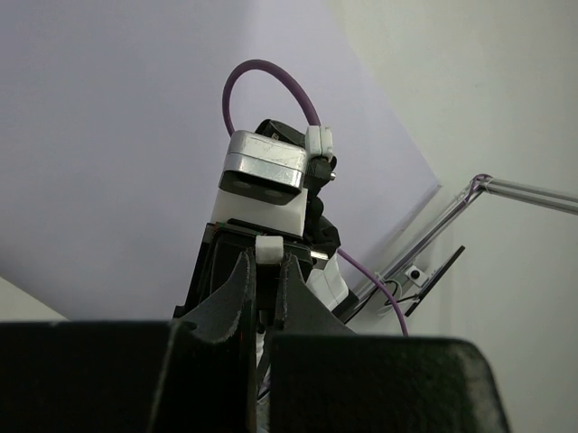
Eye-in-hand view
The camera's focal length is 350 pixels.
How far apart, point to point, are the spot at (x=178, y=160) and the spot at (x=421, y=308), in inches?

35.6 in

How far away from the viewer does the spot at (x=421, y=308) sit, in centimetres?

117.7 cm

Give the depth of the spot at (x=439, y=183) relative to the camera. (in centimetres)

101.6 cm

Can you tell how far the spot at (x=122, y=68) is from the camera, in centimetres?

69.7 cm

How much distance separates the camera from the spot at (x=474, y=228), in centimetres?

114.7 cm

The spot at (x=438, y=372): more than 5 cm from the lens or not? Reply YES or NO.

NO

